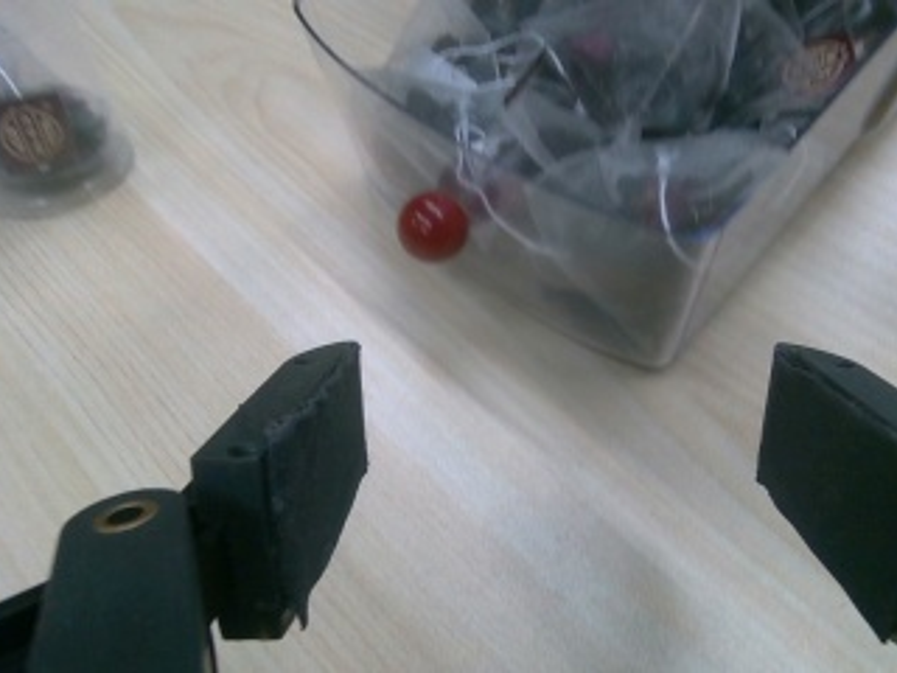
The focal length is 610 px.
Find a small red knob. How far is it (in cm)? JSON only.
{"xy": [433, 222], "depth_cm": 14.3}
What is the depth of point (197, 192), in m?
0.197
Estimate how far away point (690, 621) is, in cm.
12.9
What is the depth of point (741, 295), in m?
0.180
